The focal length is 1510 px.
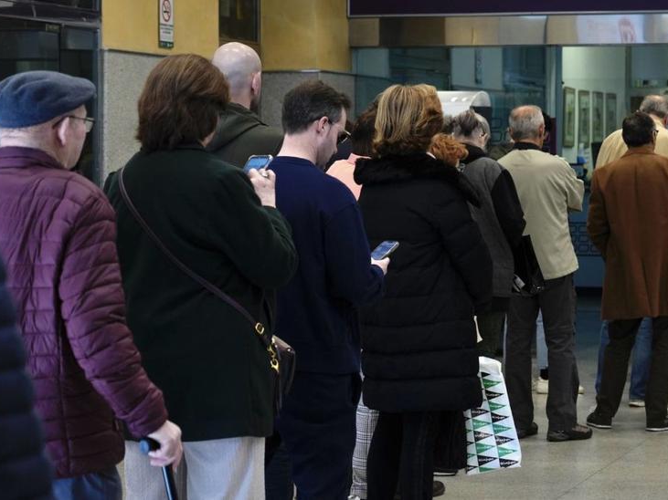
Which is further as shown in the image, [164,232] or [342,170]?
[342,170]

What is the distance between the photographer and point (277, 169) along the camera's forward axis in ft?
15.6

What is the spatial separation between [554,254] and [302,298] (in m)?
3.42

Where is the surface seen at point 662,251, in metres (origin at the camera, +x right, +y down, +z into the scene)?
(1.77, 0.01, 8.05)

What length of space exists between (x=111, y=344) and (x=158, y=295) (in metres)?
0.64

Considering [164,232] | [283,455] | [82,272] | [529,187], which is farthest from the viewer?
[529,187]

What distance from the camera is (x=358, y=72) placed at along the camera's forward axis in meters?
12.9

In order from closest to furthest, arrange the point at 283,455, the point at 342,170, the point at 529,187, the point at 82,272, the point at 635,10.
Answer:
the point at 82,272, the point at 283,455, the point at 342,170, the point at 529,187, the point at 635,10

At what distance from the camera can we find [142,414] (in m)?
3.30

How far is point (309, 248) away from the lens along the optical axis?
472 cm

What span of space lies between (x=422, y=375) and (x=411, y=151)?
80 centimetres

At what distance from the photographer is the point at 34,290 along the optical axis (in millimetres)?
3364

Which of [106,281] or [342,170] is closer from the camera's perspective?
[106,281]

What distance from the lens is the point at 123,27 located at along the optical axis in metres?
9.12

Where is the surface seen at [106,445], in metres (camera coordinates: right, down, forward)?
(-0.52, 0.45, 3.47)

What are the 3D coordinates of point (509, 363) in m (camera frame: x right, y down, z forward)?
(0.94, 0.61, 8.07)

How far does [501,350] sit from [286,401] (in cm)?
646

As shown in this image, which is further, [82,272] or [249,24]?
[249,24]

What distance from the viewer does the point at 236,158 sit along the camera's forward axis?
5337mm

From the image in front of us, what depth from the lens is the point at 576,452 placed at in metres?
7.79

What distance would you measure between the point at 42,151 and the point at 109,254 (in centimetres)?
32

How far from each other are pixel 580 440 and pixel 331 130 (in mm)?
3843

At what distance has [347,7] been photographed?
41.5 feet
